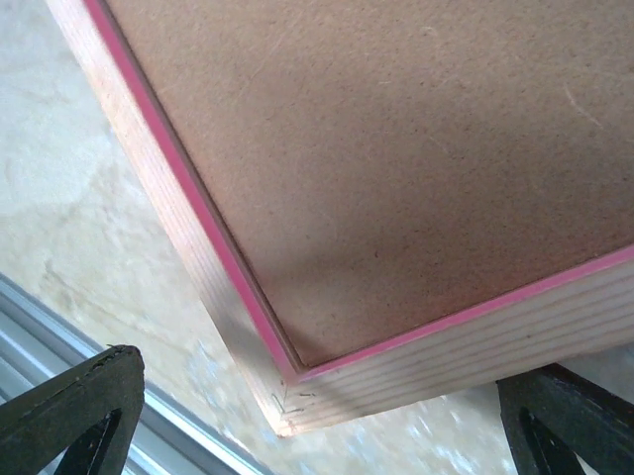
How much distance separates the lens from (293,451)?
132 mm

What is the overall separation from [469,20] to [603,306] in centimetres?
6.3

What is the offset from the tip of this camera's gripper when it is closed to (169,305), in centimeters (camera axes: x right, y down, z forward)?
(-5.6, -0.7, 5.0)

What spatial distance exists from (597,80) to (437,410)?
86mm

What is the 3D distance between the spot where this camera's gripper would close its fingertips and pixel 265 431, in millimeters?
57

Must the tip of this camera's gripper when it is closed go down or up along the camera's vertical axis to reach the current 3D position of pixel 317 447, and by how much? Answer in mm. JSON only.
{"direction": "down", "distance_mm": 37}

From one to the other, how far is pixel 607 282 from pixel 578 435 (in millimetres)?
28

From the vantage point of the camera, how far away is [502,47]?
0.257 ft

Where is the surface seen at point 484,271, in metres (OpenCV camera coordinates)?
(0.038, 0.008, 0.087)

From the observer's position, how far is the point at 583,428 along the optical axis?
0.211ft

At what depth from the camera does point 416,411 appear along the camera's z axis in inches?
4.27

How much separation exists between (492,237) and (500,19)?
0.148 feet

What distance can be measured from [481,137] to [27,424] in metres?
0.098

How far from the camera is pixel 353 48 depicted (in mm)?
91

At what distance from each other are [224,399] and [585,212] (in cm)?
12.7

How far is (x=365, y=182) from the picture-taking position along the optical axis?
0.095 meters

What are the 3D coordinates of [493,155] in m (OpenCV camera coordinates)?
(0.038, -0.017, 0.082)

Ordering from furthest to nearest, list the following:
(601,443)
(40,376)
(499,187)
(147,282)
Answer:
(40,376)
(147,282)
(499,187)
(601,443)

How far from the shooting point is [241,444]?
0.467 ft

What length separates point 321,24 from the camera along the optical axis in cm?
9.3

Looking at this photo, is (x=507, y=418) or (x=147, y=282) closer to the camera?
(x=507, y=418)

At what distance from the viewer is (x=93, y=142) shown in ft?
0.483

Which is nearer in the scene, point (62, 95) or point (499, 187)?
point (499, 187)

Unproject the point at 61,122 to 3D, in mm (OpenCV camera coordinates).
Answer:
(-102, -45, 153)

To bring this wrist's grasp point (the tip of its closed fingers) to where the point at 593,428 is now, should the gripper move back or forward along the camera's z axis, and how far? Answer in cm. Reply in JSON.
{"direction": "back", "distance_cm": 3.3}

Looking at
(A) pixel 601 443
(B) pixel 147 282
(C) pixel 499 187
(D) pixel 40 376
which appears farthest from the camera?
(D) pixel 40 376

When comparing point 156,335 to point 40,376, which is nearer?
point 156,335
